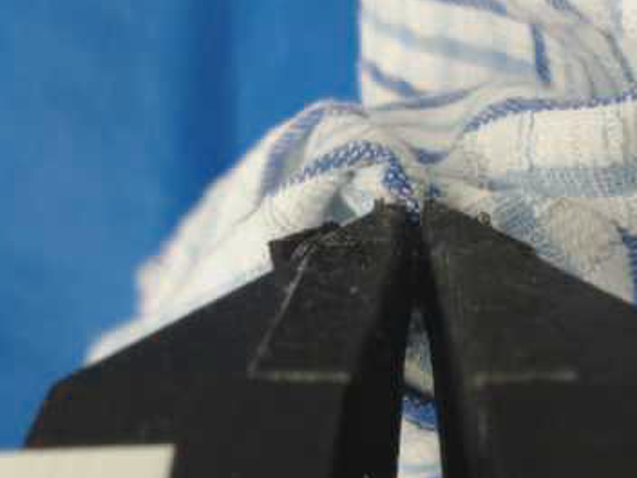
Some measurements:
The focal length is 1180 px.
- What depth would a depth sensor at the camera report for point (x=120, y=93)?
- around 42.1 cm
- does the camera sit more than 100 cm from point (x=82, y=20)
- no
- From the camera, how far is point (x=239, y=136)?
- around 41.2 cm
- Is the gap between the camera and point (x=57, y=151) smaller than 80 cm?
- yes
